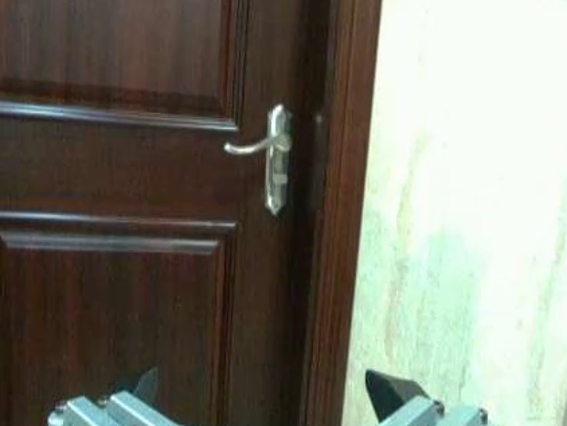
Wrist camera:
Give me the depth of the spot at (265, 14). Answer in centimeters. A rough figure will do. 80 cm from the camera.
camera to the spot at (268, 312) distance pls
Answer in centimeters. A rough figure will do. The spot at (268, 312) sits about 88 cm away.
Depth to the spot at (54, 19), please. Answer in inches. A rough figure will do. Around 28 in.
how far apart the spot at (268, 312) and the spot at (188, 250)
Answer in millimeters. Roughly 187 mm.
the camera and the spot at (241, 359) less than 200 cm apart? yes
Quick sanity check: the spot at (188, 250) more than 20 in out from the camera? yes
